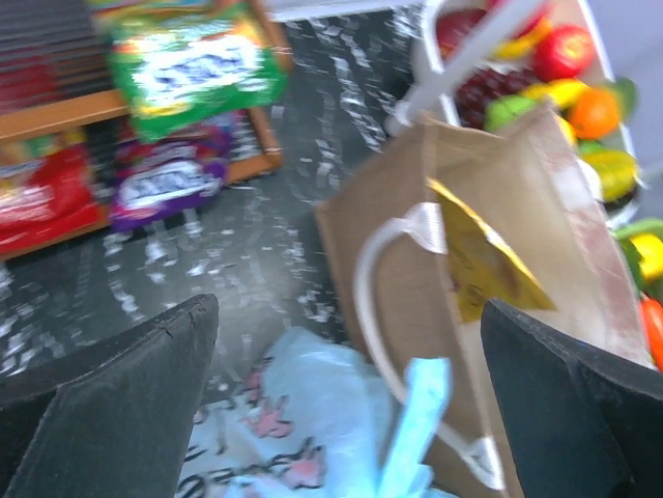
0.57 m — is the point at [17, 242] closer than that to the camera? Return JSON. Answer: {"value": true}
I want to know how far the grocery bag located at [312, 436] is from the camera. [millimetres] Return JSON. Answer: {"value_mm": 332}
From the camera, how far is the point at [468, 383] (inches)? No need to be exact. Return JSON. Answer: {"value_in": 12}
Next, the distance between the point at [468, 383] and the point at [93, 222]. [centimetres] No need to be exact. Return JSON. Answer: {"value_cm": 38}
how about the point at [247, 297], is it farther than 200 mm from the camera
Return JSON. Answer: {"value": true}
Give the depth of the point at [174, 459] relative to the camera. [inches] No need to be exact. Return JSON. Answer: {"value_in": 5}
